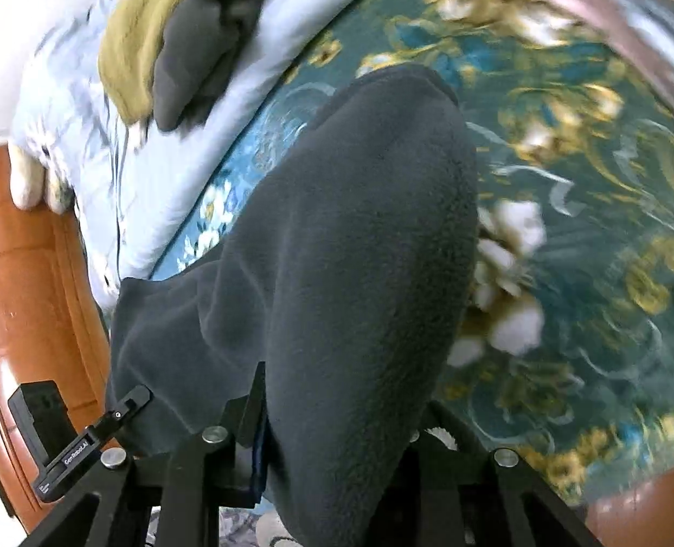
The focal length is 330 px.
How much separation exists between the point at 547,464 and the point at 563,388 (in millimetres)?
89

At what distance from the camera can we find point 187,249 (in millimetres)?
559

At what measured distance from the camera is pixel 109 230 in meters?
0.677

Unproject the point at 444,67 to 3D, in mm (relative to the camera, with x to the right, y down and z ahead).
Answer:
(103, -189, 252)

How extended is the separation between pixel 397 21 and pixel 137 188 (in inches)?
23.01

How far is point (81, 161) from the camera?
684 mm

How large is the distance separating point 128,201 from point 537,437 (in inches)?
31.99

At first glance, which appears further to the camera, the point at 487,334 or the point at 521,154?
the point at 487,334

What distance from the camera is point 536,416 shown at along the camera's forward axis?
9.76 inches

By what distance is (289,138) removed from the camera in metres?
0.377

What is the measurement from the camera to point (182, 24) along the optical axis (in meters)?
0.258

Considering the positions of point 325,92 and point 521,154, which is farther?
point 325,92

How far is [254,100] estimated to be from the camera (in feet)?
1.225

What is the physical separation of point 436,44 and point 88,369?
1478 mm

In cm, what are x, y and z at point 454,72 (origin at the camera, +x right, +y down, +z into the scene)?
(11.0, -18.2, 24.9)

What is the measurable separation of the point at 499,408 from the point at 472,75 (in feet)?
0.994

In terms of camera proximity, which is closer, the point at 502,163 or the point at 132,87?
the point at 502,163

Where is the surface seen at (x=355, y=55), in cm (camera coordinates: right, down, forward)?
(2.6, -23.5, 30.3)

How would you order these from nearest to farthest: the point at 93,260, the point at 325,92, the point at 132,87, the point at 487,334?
1. the point at 487,334
2. the point at 325,92
3. the point at 132,87
4. the point at 93,260

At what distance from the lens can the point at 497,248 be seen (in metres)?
0.259

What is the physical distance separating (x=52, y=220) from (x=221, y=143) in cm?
122.4

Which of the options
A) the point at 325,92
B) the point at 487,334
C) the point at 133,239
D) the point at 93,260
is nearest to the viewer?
the point at 487,334

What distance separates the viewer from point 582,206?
20.6 cm
